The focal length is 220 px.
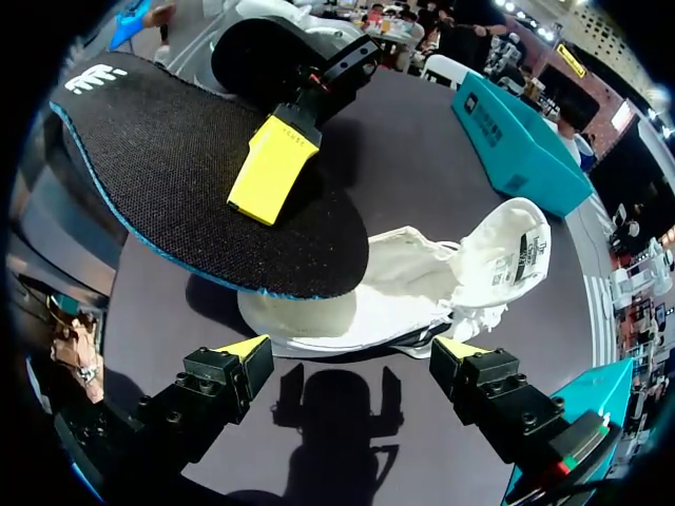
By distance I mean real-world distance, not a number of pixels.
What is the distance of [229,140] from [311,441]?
257mm

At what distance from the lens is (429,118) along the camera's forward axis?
441mm

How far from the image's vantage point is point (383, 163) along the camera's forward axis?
33.6 centimetres

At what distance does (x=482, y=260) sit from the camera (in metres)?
0.146

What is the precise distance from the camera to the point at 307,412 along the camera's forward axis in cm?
18.4

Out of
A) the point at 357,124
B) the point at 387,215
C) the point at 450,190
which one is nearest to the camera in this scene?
the point at 387,215

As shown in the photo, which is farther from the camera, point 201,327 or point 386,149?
point 386,149

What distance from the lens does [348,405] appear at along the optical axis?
19.3 cm

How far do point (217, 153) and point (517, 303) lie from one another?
15.22 inches

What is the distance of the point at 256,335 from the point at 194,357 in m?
0.159

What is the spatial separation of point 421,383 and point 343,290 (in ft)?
0.604

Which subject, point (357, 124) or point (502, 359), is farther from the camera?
point (357, 124)

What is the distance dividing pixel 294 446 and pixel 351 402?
82mm

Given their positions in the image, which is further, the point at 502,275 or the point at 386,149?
the point at 386,149

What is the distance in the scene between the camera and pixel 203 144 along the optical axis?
2.45 inches

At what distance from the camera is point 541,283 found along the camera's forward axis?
0.297 metres

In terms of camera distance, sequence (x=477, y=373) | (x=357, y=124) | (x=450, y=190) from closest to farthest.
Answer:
(x=477, y=373) → (x=450, y=190) → (x=357, y=124)

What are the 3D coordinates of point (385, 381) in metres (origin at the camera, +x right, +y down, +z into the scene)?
(0.035, 0.129, 0.209)

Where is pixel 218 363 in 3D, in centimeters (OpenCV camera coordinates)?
(-4.7, 3.6, 6.1)

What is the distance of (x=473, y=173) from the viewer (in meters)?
0.375

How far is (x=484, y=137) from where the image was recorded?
37.8cm

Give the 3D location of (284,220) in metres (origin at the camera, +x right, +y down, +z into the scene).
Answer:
(-0.028, -0.016, 0.087)

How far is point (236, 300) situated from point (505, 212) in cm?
26.2
